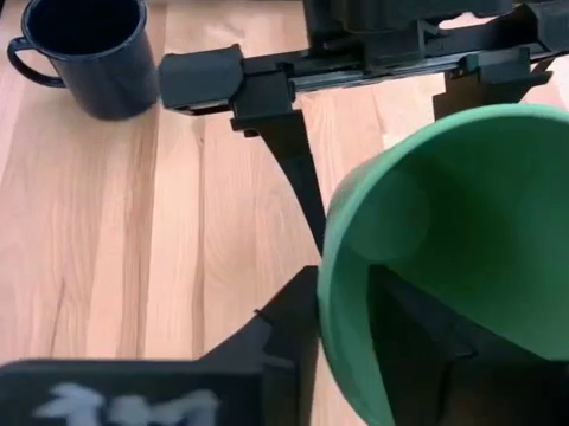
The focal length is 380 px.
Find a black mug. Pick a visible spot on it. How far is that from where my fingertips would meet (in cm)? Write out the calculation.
Where the fingertips would meet: pixel (342, 279), depth: about 10.9 cm
Black mug: pixel (85, 33), depth: about 36.5 cm
Ahead = object depth - fingertip depth = 36.5 - 10.9 = 25.6 cm
Right of the fingertips: about -22.2 cm
Down from the fingertips: about -19.3 cm
Total distance = sqrt(ahead^2 + right^2 + down^2) = sqrt(25.6^2 + (-22.2)^2 + (-19.3)^2) = 39.0 cm
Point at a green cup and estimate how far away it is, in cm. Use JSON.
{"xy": [510, 208], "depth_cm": 13.1}
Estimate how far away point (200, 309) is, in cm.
32.5
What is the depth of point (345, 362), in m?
0.088
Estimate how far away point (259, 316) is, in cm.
7.2
